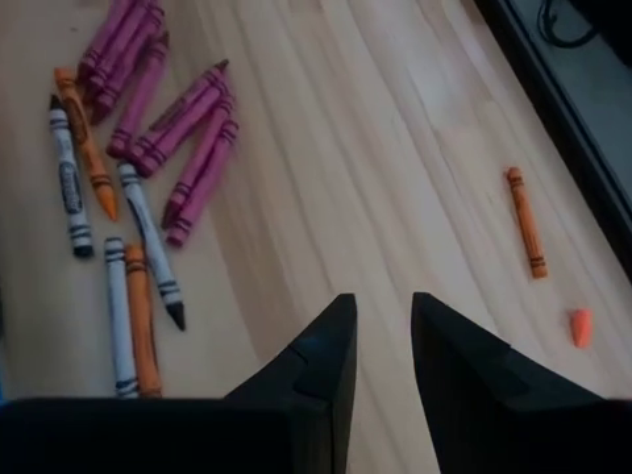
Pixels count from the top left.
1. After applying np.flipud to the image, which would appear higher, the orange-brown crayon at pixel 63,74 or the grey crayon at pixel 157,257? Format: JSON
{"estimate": "the grey crayon"}
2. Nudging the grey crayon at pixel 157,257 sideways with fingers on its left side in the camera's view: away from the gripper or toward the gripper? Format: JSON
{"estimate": "toward the gripper"}
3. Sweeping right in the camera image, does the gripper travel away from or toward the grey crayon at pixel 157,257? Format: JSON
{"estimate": "away from"}
